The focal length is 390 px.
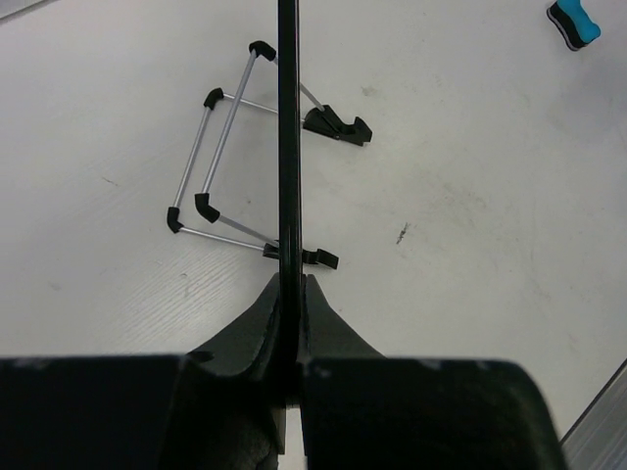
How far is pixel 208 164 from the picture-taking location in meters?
0.393

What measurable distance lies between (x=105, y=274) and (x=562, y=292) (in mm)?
500

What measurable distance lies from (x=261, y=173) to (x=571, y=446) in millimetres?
452

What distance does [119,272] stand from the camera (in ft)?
1.172

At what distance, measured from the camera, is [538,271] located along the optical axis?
0.450 metres

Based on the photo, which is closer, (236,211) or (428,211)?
(236,211)

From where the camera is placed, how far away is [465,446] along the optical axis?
2.9 cm

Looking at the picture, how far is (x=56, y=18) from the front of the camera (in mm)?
387

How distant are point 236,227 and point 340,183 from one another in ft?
0.400

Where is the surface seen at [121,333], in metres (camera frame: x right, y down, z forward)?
(-0.173, 0.086, 0.349)

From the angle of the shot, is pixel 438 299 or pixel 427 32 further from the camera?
pixel 427 32

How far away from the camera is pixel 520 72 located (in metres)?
0.496

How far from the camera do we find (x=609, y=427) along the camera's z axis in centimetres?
43.4

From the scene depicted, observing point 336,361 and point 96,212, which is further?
point 96,212

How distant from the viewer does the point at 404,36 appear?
0.469 meters

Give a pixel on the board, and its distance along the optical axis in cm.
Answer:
[286, 147], 11.3 cm

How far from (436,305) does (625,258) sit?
27.1 centimetres

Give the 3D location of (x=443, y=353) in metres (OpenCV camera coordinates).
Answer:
(0.140, 0.122, 0.408)
